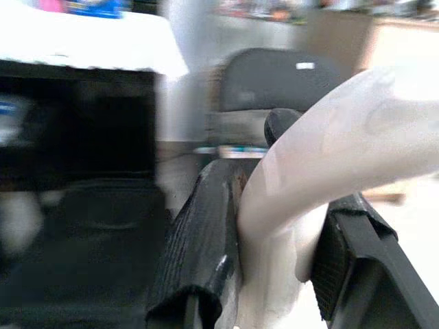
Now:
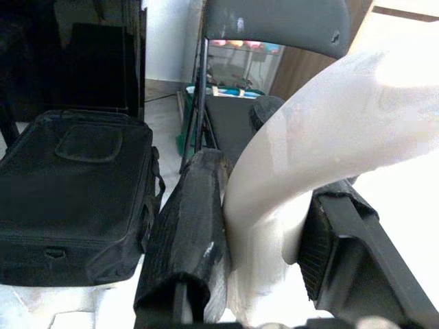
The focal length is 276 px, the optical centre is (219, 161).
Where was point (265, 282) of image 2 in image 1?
moved
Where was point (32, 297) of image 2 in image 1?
out of view
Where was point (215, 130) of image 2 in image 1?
hidden
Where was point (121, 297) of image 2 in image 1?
out of view
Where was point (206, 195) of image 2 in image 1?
on the gripper
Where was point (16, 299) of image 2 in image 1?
out of view
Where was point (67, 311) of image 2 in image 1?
out of view
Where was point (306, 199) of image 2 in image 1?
on the gripper
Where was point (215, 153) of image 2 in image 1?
on the gripper
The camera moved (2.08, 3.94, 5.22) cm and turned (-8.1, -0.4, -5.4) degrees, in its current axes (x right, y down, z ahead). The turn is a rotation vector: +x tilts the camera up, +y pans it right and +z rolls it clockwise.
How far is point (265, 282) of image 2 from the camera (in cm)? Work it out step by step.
In image 1: it moved, so can't triangulate
Estimated depth ≈ 7.2 cm
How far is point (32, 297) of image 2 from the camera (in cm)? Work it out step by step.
In image 1: out of view, so can't triangulate
Estimated depth ≈ 69.6 cm
